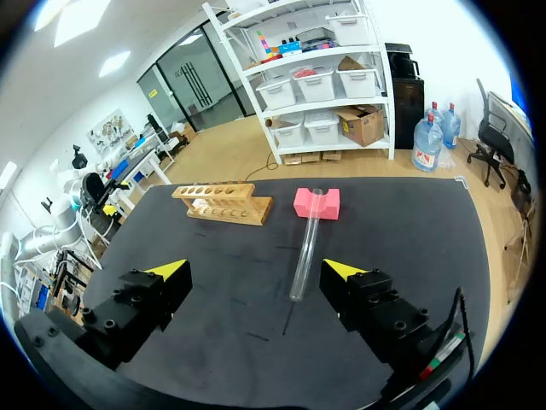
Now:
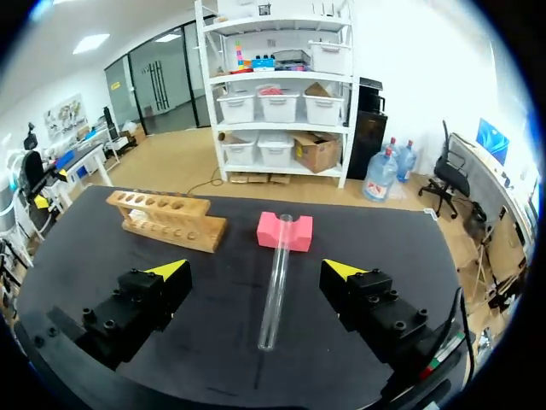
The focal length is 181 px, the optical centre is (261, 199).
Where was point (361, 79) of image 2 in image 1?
[388, 45]
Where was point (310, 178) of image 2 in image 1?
[360, 153]
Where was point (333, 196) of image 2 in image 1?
[384, 168]
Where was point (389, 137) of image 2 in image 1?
[430, 101]
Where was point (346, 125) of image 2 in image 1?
[385, 94]
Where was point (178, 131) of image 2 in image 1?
[227, 122]
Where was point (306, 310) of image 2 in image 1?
hidden
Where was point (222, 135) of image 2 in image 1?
[268, 121]
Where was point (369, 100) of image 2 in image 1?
[402, 65]
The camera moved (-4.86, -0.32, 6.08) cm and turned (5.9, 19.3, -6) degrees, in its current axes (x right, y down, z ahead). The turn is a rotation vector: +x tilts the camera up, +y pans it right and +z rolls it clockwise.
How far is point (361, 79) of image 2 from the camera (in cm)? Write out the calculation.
Same point in image 1: (388, 45)
Lens distortion: too large to triangulate
Estimated depth ≈ 122.0 cm
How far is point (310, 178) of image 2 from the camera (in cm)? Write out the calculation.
Same point in image 1: (360, 153)
Lens distortion: too large to triangulate
Estimated depth ≈ 170.9 cm
